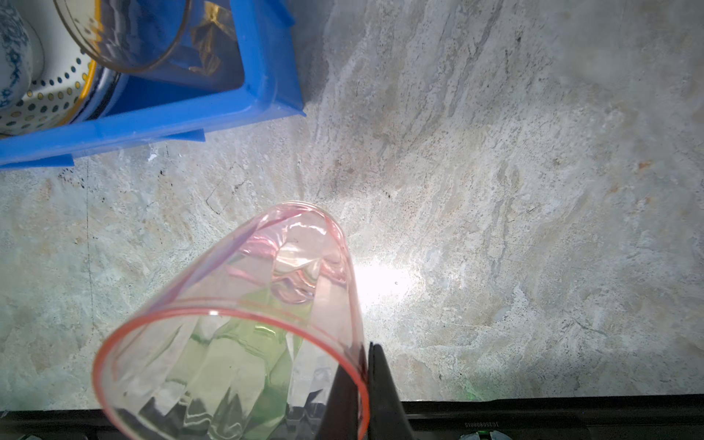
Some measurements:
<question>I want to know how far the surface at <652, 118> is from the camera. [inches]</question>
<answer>Around 7.5 inches</answer>
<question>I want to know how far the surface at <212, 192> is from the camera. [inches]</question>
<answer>Around 9.8 inches</answer>
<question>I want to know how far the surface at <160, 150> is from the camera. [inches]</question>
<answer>Around 9.7 inches</answer>
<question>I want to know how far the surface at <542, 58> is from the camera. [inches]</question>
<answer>Around 7.5 inches</answer>
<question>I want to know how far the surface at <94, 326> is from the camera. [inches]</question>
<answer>Around 12.0 inches</answer>
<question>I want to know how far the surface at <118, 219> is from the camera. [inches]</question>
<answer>Around 10.6 inches</answer>
